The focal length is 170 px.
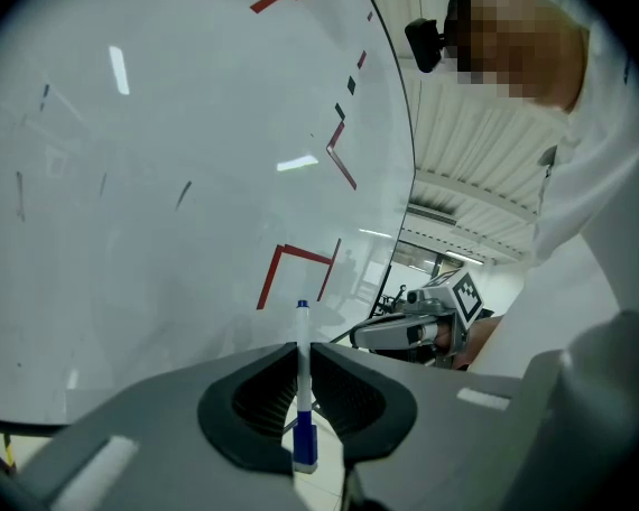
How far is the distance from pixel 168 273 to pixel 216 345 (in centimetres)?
9.6

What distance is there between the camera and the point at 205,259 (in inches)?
4.68

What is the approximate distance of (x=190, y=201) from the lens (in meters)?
0.097

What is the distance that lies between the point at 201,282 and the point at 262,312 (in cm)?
9.1

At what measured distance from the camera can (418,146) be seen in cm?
202.8

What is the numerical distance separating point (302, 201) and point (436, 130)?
259.1 centimetres

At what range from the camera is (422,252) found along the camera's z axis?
4.922 m

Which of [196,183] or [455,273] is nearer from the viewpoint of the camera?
[196,183]

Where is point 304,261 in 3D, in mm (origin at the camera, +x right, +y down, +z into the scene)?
(-21, 9, 234)

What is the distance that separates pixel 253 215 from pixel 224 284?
69mm

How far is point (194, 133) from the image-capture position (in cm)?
8.3

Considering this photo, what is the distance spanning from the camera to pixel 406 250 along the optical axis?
500.0 cm

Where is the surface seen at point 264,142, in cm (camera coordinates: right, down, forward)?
(-4.8, -10.1, 13.0)

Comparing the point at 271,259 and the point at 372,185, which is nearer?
the point at 271,259

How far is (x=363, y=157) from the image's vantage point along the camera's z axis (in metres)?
0.296

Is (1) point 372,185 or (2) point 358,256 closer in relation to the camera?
(1) point 372,185

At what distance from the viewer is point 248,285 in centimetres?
16.4

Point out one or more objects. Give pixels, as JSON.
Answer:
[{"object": "whiteboard marker", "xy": [304, 429]}]
